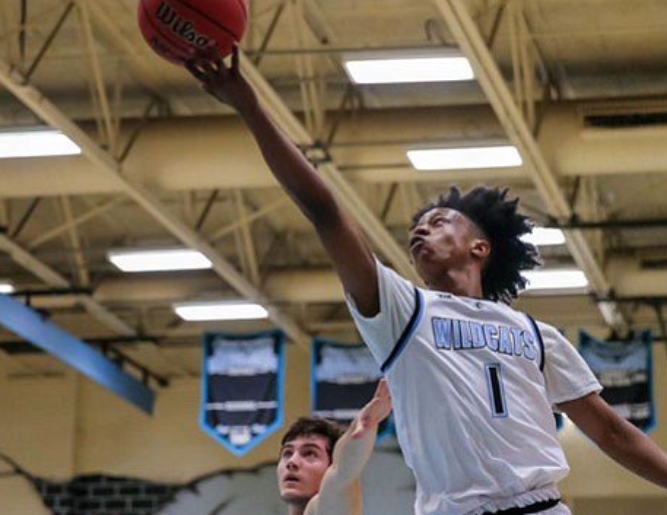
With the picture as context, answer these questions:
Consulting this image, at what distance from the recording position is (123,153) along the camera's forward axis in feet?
54.0

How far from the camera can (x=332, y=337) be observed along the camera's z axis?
23768 mm

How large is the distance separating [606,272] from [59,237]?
645 cm

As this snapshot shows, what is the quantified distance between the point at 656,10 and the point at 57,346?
857 centimetres

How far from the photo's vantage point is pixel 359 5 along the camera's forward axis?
50.1 feet

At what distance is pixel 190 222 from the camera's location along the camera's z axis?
60.8 ft

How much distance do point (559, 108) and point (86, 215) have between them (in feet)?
16.8

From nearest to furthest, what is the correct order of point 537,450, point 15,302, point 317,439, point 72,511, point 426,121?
point 537,450 < point 317,439 < point 426,121 < point 15,302 < point 72,511

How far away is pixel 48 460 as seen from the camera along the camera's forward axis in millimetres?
24547

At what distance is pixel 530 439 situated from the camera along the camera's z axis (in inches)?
193

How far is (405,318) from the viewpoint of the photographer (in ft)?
16.0

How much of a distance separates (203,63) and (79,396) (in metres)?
20.8

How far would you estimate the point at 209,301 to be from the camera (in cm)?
2116

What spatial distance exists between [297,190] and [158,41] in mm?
565

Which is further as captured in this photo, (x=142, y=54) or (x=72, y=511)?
(x=72, y=511)

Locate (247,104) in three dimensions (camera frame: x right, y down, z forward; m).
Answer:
(-0.22, -0.39, 4.47)

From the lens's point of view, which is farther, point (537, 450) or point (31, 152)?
point (31, 152)

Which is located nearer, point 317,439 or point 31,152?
point 317,439

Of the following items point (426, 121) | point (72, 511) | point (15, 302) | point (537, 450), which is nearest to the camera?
point (537, 450)

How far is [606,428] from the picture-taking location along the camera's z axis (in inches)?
211

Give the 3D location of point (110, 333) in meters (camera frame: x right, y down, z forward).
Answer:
(-3.14, 1.07, 24.86)

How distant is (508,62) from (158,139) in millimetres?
3330

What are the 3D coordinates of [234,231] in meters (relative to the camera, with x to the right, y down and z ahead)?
(-1.18, -0.31, 21.03)
